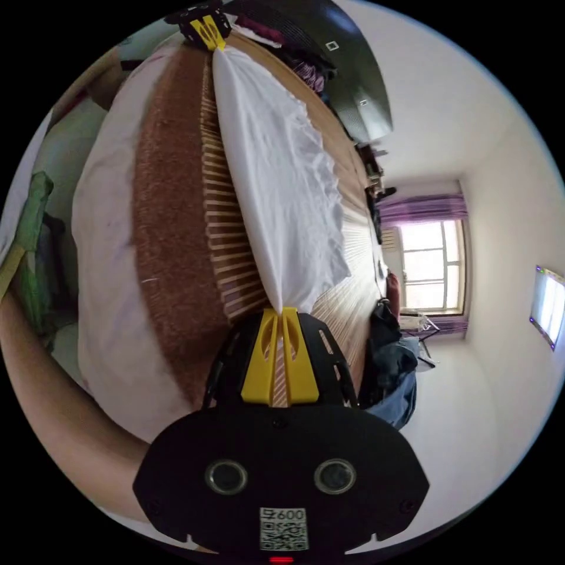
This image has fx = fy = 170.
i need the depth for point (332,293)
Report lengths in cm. 47.8 centimetres
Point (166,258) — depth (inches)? 5.5 inches
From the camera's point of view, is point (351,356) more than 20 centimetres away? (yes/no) yes
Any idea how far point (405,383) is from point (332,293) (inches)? 31.8 inches
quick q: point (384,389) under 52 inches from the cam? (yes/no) yes
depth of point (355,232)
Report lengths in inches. 31.3 inches
